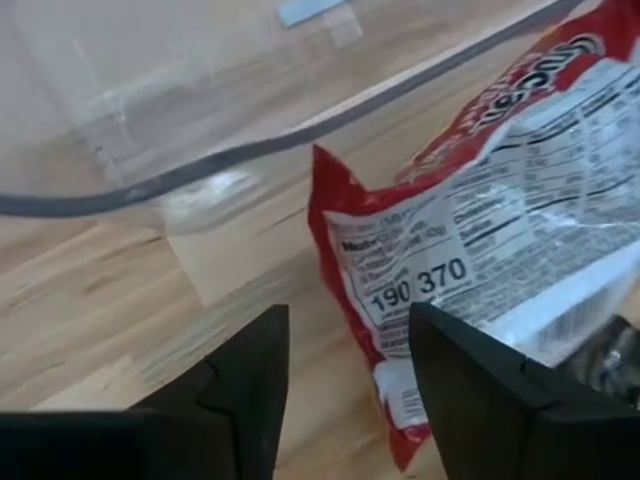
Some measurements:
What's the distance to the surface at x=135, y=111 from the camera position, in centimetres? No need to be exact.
Somewhere near 15 cm.

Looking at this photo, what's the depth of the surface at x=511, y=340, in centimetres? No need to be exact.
About 12 cm.

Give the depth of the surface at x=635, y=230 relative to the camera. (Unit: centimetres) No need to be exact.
Close to 12 cm.

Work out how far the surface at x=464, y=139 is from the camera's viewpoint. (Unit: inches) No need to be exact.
5 in from the camera.

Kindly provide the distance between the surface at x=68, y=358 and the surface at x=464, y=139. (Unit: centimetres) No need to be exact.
Straight line: 14 cm.

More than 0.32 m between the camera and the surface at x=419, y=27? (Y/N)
N

